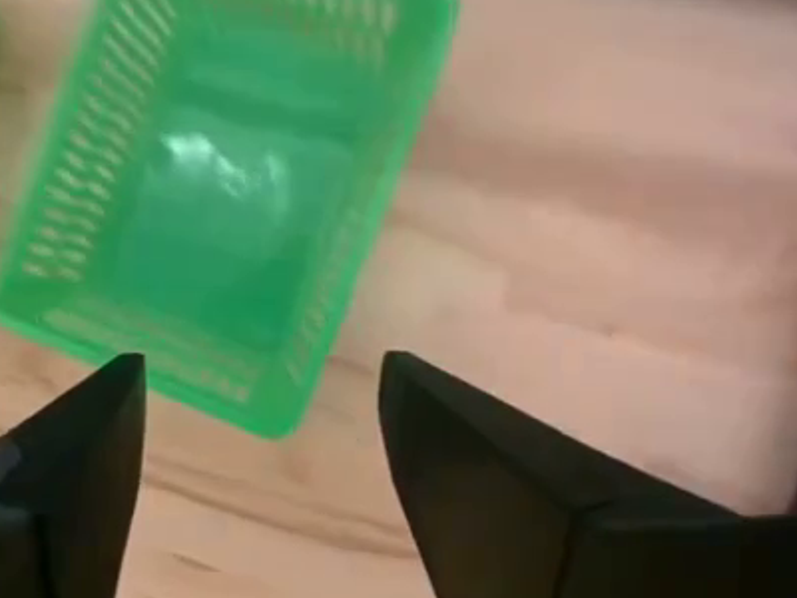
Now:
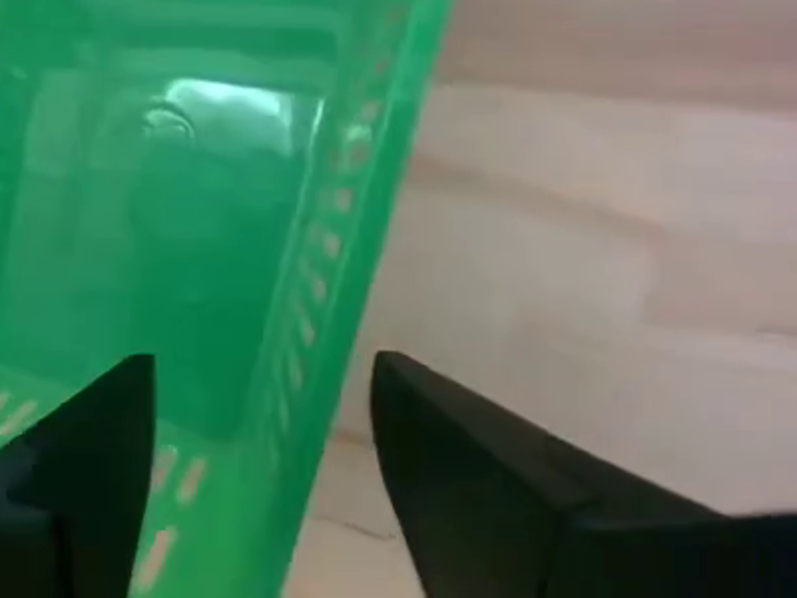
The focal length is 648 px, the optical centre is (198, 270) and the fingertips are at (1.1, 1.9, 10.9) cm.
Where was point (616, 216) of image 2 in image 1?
[489, 252]
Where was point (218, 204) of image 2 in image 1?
[270, 221]
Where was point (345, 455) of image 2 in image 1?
[332, 369]
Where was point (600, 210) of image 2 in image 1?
[480, 248]
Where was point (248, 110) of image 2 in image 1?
[293, 170]
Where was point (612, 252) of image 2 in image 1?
[486, 272]
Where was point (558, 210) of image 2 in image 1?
[457, 245]
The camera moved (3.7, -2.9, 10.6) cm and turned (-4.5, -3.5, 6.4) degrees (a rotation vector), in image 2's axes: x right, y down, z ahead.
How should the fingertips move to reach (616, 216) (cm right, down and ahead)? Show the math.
In image 1: (489, 252)
Lens distortion: small
Without the rotation = (489, 252) rotated by (4.5, 3.5, -6.4) degrees = (533, 164)
Disparity in x = 533 - 616 = -83 px
Pixels from centre = 533 - 198 = 335 px
Depth = (focal length · move right - pixels from centre · move ahead) / disparity = (648 · 3.7 - 335 · 10.6) / (-83) = (2397.6 - 3551) / (-83) = -1153.4 / (-83) = 13.9 cm
Right of the camera = (x - centre x) · depth / focal length = (616 - 198) · 13.9 / 648 = 9.0 cm
Down from the camera = (y - centre y) · depth / focal length = (216 - 270) · 13.9 / 648 = -1.2 cm
From the fingertips = (right, down, depth) - fingertips = (9.0, -1.2, 13.9) - (1.1, 1.9, 10.9) = (7.9, -3.1, 3.0) cm
Between the fingers? no
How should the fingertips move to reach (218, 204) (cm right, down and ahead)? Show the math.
In image 1: (270, 221)
Lens distortion: small
Without the rotation = (270, 221) rotated by (4.5, 3.5, -6.4) degrees = (302, 159)
Disparity in x = 302 - 218 = 84 px
Pixels from centre = 302 - 198 = 104 px
Depth = (focal length · move right - pixels from centre · move ahead) / disparity = (648 · 3.7 - 104 · 10.6) / 84 = (2397.6 - 1102.4) / 84 = 1295.2 / 84 = 15.4 cm
Right of the camera = (x - centre x) · depth / focal length = (218 - 198) · 15.4 / 648 = 0.5 cm
Down from the camera = (y - centre y) · depth / focal length = (204 - 270) · 15.4 / 648 = -1.6 cm
From the fingertips = (right, down, depth) - fingertips = (0.5, -1.6, 15.4) - (1.1, 1.9, 10.9) = (-0.6, -3.5, 4.5) cm
Between the fingers? no
